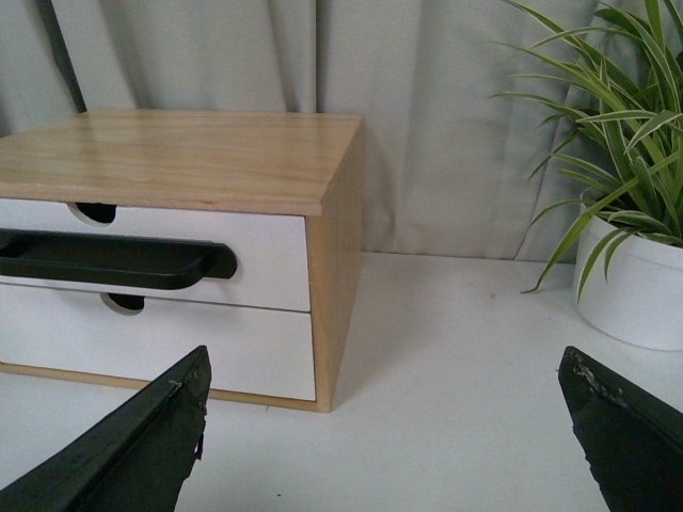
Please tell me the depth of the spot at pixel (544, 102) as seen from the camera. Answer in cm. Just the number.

45.8

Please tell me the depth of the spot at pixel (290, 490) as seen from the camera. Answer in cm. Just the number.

32.7

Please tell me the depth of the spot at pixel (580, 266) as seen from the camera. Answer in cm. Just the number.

50.2

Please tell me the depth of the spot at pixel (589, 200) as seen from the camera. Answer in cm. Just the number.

48.3

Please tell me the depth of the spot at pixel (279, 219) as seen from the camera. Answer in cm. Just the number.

28.5

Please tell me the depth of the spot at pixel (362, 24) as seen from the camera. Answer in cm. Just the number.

45.8

